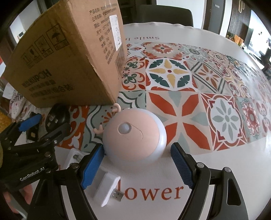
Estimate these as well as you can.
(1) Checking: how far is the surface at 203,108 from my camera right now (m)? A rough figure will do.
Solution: 0.14
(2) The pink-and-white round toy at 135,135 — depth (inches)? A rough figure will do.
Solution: 4
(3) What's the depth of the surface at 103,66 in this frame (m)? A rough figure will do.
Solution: 0.10
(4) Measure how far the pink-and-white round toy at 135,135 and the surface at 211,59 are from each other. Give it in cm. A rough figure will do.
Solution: 28
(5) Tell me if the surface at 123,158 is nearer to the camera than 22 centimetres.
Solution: yes
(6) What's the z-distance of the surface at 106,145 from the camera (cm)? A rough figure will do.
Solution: 10
